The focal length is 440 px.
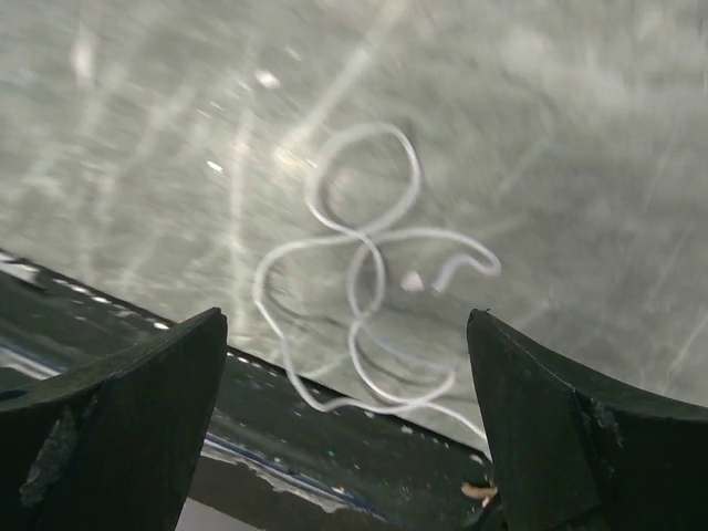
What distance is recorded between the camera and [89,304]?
242 mm

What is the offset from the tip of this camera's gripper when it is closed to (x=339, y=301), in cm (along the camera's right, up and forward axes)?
(-0.6, 0.0, 5.9)

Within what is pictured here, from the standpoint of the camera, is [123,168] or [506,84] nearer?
[506,84]

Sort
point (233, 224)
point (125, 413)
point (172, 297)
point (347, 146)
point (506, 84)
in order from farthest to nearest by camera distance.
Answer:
point (172, 297) > point (233, 224) > point (347, 146) > point (506, 84) > point (125, 413)

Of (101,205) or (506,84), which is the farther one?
(101,205)

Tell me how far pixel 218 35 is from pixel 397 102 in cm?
8.0

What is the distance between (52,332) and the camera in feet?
0.834

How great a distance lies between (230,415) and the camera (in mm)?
246

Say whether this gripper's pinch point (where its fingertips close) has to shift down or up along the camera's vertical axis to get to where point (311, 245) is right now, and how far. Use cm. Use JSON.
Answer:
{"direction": "up", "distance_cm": 2.7}

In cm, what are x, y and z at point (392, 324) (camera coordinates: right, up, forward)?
(1.3, -2.9, 20.6)

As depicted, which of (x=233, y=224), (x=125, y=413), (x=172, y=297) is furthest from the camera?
(x=172, y=297)

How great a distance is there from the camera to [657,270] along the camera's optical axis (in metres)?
0.173

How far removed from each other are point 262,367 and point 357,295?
0.070 meters

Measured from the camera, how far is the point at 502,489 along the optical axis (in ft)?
0.369

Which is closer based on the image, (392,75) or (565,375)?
(565,375)

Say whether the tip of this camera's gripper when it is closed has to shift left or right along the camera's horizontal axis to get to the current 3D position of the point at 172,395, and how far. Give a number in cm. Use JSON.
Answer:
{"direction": "left", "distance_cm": 4.2}

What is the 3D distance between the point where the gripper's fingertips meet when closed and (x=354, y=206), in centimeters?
6.0

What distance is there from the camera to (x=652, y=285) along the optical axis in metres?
0.175

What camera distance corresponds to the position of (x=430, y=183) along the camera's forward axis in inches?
7.09

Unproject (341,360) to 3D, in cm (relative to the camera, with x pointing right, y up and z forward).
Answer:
(-1.1, -4.9, 21.9)

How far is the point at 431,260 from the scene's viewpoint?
19.1cm

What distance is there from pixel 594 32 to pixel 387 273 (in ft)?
0.394

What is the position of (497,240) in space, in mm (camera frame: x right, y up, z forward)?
(56, 9, 182)

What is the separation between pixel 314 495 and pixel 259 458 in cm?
3.8

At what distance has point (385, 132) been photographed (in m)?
0.177

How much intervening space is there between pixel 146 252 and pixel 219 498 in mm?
160

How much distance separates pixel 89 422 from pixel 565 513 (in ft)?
0.283
